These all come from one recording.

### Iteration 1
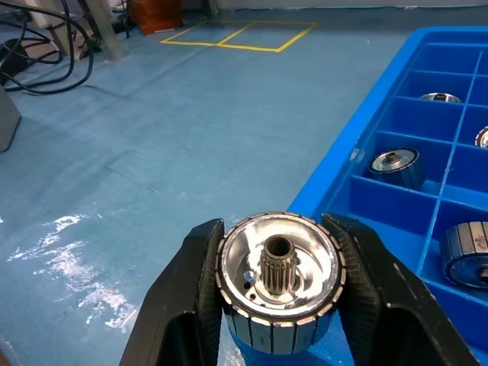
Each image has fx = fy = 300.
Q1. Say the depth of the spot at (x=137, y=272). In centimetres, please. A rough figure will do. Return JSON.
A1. {"estimate_cm": 25}

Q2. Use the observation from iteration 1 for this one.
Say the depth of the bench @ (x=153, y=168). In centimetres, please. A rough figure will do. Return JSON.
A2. {"estimate_cm": 35}


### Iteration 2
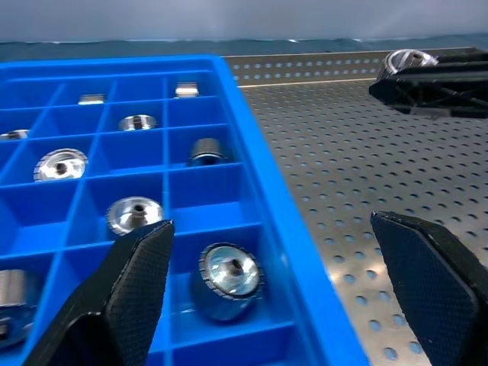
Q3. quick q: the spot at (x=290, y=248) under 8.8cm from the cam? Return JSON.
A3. {"estimate": false}

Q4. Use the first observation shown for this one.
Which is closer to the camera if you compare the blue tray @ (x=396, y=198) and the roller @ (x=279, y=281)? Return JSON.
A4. {"estimate": "roller"}

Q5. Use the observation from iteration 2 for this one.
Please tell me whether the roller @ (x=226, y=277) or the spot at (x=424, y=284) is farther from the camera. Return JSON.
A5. {"estimate": "roller @ (x=226, y=277)"}

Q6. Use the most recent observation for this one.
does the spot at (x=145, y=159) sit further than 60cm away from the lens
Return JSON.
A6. {"estimate": false}

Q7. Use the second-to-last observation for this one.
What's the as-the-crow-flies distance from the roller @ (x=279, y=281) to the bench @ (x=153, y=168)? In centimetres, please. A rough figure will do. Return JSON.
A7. {"estimate_cm": 30}

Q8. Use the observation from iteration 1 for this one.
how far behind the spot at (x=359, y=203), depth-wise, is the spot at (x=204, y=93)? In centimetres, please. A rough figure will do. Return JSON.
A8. {"estimate_cm": 27}

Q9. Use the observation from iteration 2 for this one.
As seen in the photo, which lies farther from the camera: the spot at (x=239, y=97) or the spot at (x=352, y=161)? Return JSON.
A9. {"estimate": "spot at (x=352, y=161)"}

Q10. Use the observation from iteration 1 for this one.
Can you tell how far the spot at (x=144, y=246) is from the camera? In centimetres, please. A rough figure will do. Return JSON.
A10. {"estimate_cm": 26}

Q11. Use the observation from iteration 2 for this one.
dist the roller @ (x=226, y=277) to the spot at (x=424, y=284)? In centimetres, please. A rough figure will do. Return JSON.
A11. {"estimate_cm": 10}

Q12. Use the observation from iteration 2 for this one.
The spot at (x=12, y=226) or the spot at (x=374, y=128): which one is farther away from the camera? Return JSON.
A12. {"estimate": "spot at (x=374, y=128)"}

